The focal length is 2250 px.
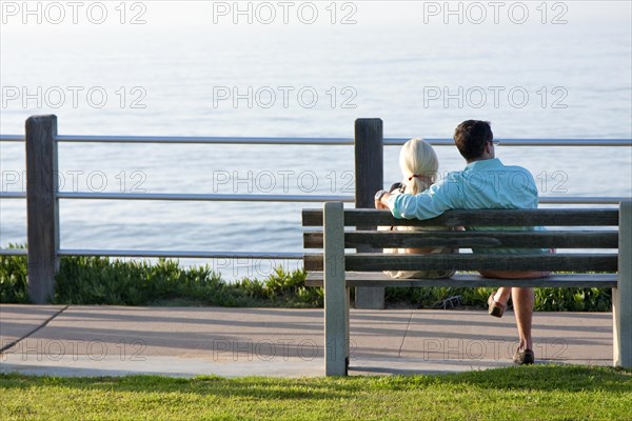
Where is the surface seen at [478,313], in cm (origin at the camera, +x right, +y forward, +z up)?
(107, 1474, -67)

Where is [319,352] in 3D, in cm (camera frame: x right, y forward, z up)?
(2, 1291, -81)

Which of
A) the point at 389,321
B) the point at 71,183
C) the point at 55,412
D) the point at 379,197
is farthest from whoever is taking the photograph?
the point at 71,183

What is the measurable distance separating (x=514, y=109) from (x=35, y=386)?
172 feet

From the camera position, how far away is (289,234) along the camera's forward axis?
115 feet

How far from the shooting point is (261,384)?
438 inches

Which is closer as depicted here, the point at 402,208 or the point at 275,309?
the point at 402,208

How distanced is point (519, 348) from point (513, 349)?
862mm

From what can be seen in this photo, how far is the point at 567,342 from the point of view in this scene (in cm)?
1312

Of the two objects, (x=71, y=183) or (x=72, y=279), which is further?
(x=71, y=183)

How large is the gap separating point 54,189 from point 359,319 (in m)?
2.57

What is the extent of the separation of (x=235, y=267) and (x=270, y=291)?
13.2m

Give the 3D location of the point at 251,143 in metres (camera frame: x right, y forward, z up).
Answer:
(-0.46, 15.95, 0.47)

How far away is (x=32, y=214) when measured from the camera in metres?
15.7

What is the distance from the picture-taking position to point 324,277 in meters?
11.6

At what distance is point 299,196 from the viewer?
15582 millimetres

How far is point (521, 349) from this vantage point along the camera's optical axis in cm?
1191

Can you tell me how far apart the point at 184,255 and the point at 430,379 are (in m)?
4.83

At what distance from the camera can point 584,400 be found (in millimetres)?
10313

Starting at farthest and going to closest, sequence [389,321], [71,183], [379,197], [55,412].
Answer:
[71,183] → [389,321] → [379,197] → [55,412]

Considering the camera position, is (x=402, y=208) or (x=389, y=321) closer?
(x=402, y=208)

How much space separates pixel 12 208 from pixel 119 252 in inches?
1102

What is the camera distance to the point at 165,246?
34.5 metres
